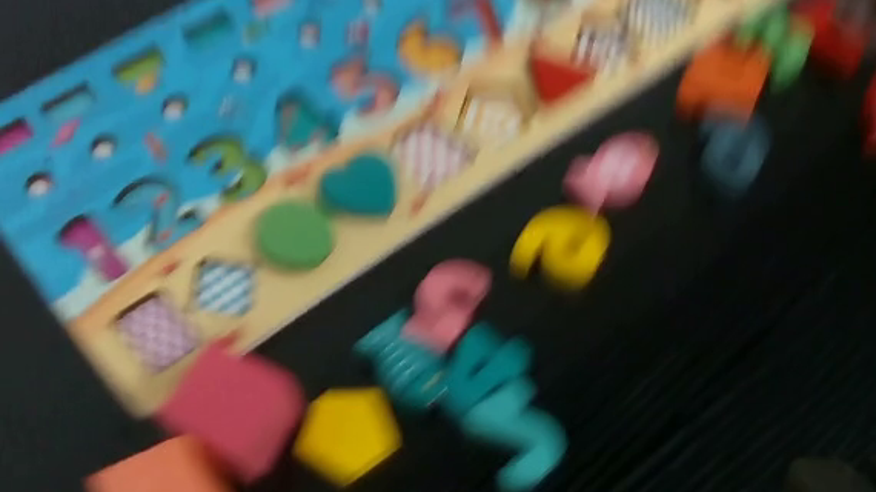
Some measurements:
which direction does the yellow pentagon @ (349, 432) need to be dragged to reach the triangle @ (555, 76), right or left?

Right.

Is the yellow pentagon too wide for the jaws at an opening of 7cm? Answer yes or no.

No.

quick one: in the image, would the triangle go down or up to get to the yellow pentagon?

Down.

